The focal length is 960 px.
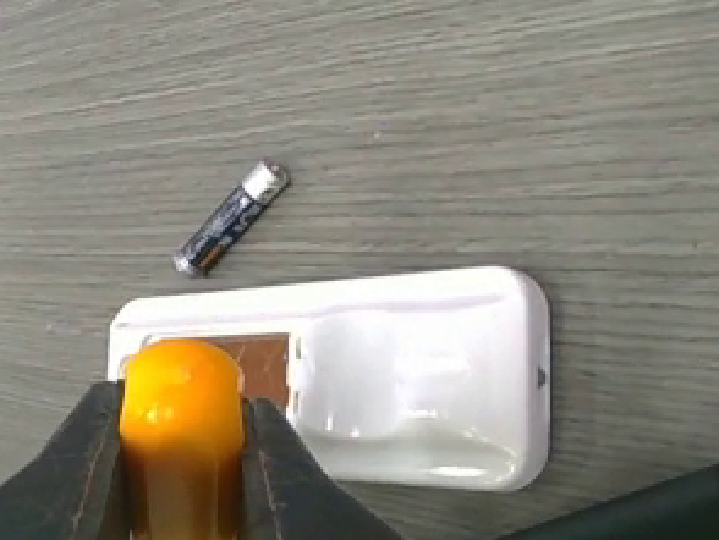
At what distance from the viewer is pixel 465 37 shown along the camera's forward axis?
24.9 centimetres

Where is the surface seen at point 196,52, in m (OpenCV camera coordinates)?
(-0.052, -0.070, 0.304)

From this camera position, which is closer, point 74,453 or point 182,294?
point 74,453

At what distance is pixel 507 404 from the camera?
0.208m

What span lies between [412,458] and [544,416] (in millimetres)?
30

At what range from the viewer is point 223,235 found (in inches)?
10.84

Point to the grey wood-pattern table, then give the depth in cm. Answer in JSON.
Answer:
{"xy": [394, 52], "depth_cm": 26.0}

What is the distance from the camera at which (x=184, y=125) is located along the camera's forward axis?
301 mm

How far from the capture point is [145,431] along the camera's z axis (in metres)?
0.114

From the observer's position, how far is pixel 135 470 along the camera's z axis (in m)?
0.115

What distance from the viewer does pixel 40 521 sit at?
0.281ft

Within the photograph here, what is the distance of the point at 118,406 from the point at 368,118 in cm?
15.1

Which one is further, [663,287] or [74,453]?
[663,287]

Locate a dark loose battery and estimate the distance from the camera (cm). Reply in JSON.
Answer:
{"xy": [231, 218], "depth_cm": 27.3}

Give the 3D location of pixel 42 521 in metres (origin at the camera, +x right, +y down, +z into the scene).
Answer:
(-0.030, 0.024, 0.086)

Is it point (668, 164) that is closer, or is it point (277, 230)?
point (668, 164)

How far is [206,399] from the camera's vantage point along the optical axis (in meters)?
0.116

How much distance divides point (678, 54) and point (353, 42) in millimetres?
88

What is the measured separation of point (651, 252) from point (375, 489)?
85 mm
